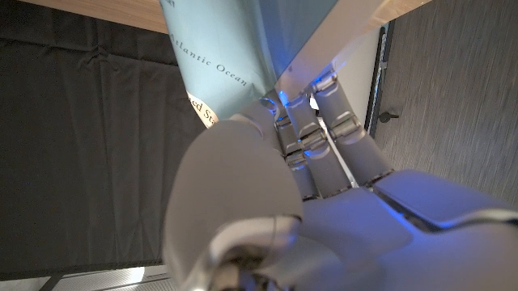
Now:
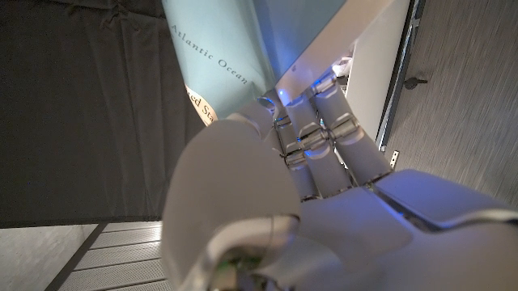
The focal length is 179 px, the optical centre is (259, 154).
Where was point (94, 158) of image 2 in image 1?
[57, 200]
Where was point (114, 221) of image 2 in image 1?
[73, 271]
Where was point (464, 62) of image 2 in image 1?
[427, 101]
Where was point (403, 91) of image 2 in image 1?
[378, 124]
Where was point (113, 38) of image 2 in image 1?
[90, 77]
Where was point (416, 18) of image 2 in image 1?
[383, 61]
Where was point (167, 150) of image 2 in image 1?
[143, 189]
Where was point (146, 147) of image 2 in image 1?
[118, 186]
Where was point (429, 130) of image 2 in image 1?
[404, 161]
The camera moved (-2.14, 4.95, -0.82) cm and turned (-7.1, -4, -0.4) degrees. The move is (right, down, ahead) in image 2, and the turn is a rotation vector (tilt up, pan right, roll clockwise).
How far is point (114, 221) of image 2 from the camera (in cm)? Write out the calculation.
Same point in image 1: (73, 271)
Lens distortion: small, but non-square pixels can throw off triangulation
Estimated depth ≈ 83.1 cm
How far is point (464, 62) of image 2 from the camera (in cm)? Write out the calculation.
Same point in image 1: (427, 101)
Lens distortion: small, but non-square pixels can throw off triangulation
Estimated depth ≈ 112.6 cm
